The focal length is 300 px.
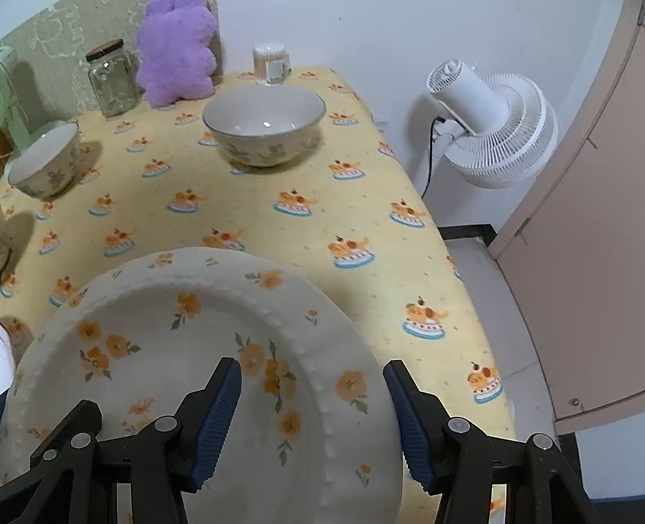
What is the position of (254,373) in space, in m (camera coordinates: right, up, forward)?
(-0.030, -0.050, 0.126)

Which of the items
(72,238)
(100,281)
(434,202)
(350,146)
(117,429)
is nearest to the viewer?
(117,429)

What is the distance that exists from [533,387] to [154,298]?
129.4cm

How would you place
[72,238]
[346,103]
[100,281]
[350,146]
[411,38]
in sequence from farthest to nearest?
[411,38]
[346,103]
[350,146]
[72,238]
[100,281]

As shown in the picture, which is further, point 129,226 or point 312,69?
point 312,69

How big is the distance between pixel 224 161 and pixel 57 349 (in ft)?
0.903

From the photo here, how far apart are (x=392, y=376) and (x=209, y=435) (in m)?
0.066

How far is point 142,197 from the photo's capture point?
293mm

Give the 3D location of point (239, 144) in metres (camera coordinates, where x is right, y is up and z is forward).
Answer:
(-0.075, 0.110, 0.259)

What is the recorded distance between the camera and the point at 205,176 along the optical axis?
0.316 metres

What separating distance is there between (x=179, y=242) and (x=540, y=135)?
593 millimetres

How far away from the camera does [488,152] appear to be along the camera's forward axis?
501mm

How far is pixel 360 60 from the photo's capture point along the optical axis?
21.12 inches

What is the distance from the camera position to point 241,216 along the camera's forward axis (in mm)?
284

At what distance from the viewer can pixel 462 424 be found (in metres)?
0.071

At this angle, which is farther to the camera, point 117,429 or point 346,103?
point 346,103

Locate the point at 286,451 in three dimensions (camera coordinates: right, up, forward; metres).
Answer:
(-0.014, -0.075, 0.102)

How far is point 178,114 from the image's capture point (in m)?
0.397

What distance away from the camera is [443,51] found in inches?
20.90

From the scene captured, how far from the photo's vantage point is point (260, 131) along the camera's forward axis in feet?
1.080

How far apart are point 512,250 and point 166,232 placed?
127.6cm

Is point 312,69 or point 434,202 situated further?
point 434,202

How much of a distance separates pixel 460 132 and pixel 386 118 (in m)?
0.206
